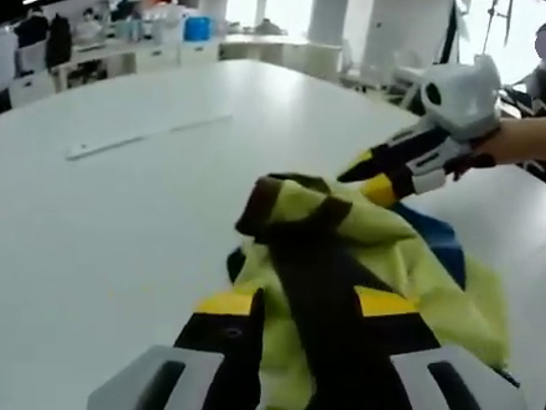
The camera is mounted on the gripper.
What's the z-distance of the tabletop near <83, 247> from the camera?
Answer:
Around 19.1 centimeters.
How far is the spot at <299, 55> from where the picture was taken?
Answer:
275.3 centimeters, roughly.
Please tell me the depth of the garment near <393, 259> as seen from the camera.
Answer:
Roughly 16.3 centimeters.
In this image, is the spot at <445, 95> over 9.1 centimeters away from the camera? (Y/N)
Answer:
Y.
